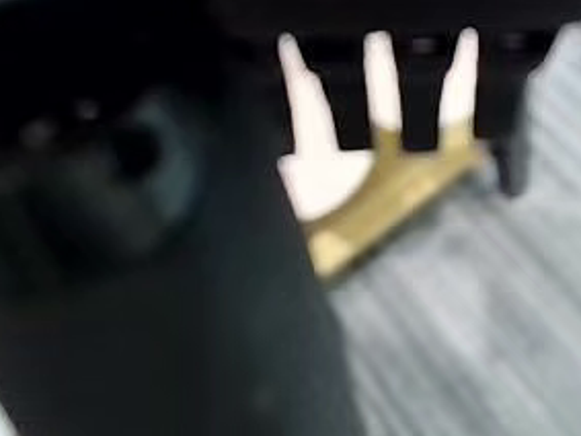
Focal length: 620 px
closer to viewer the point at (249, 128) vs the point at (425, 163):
the point at (249, 128)
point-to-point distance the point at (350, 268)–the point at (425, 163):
157mm
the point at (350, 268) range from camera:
648mm
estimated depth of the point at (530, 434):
536mm
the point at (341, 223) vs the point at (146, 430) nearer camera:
the point at (146, 430)
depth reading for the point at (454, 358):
580mm
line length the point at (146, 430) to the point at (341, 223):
509mm
